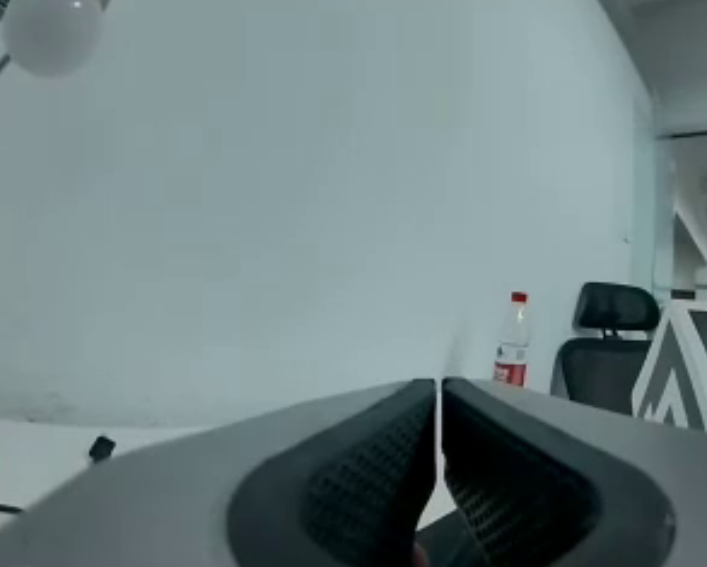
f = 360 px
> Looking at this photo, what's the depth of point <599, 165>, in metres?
1.177 metres.
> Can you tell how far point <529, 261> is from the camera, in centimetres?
90.2 centimetres.
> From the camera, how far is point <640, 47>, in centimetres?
188.0 centimetres.
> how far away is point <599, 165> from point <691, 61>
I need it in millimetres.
1899 millimetres.
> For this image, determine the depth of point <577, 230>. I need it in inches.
42.6 inches.
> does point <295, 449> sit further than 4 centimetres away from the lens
Yes.
